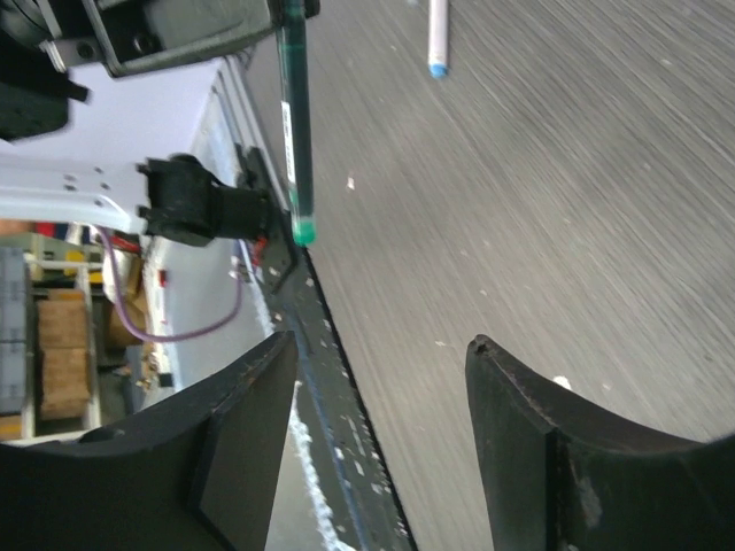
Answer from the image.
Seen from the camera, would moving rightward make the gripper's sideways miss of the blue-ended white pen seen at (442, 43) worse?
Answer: no
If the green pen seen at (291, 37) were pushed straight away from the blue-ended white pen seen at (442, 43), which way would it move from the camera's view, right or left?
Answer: left
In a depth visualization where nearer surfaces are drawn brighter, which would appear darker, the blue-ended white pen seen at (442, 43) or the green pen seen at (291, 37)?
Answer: the blue-ended white pen
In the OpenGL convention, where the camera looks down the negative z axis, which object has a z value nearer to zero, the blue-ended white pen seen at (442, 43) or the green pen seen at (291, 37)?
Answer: the green pen
